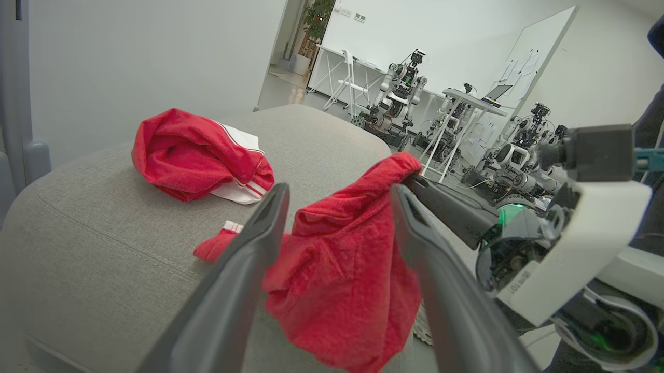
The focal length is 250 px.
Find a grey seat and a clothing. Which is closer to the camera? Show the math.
Grey seat: pixel (102, 271), depth ~ 25.9 cm
Clothing: pixel (197, 157), depth ~ 31.1 cm
Compare the depths: 25.9 < 31.1
Closer: grey seat
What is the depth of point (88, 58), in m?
0.502
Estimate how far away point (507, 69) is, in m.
3.155
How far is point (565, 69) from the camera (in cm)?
260.5
